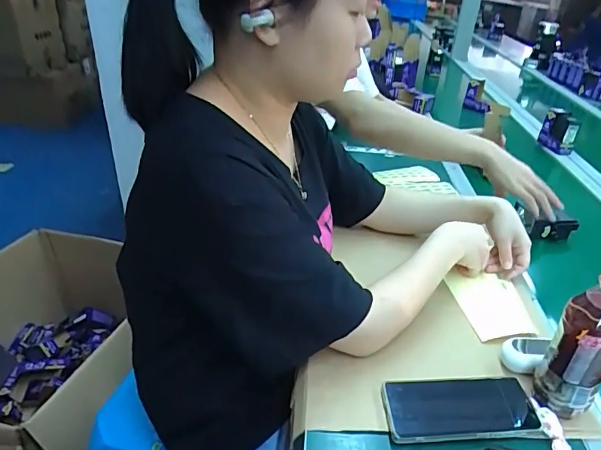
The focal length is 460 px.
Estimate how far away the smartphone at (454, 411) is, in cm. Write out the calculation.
Edges: (385, 413), (532, 407)
Physical size across the line of sight ~ 16.3 cm
Size in the image = sqrt((532 - 385)**2 + (413 - 407)**2) = 147 px
Depth = focal length * physical size / size in the image = 460 * 16.3 / 147 = 51.0 cm
